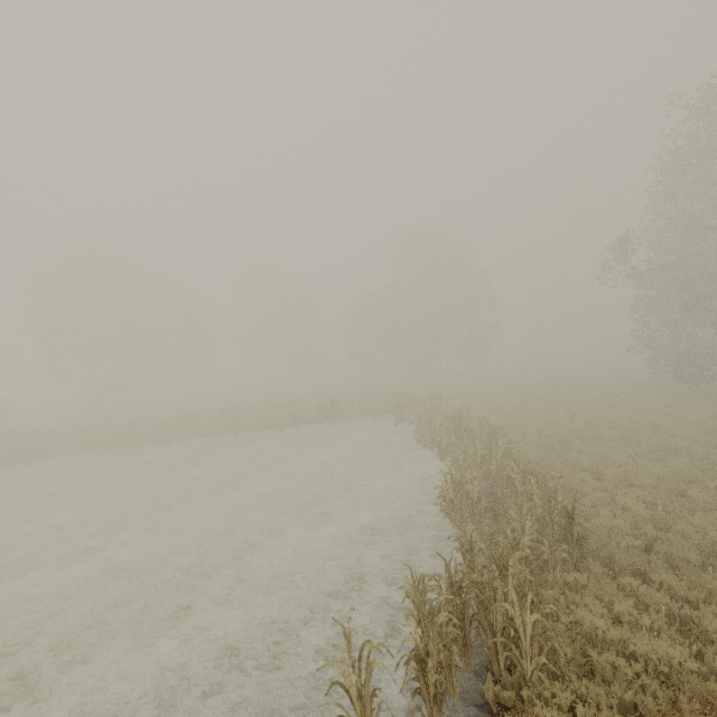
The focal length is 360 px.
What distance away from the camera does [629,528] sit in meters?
9.13

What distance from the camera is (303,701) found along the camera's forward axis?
6070mm

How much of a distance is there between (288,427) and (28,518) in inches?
550

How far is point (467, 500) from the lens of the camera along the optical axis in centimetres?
1022

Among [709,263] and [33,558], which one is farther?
[709,263]

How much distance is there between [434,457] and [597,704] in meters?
12.2

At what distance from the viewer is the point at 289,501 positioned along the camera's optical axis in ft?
47.3

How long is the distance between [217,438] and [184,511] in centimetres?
1011

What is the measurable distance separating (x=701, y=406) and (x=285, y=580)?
80.5ft

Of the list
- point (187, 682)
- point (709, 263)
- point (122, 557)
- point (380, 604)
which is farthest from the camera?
point (709, 263)

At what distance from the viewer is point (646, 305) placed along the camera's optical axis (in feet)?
82.5

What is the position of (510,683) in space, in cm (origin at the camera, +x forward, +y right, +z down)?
(562, 238, 510)

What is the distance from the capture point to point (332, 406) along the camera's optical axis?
992 inches

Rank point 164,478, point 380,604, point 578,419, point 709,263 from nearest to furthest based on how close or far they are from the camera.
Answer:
point 380,604
point 164,478
point 578,419
point 709,263

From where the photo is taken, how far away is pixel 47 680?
278 inches

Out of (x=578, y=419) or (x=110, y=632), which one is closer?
(x=110, y=632)

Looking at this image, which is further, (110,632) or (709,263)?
(709,263)

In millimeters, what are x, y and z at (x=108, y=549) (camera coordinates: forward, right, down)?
(11758, -8212, 6265)

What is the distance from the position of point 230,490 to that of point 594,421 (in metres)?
19.0

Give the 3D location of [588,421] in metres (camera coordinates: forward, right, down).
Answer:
(19.28, 12.38, 3.40)
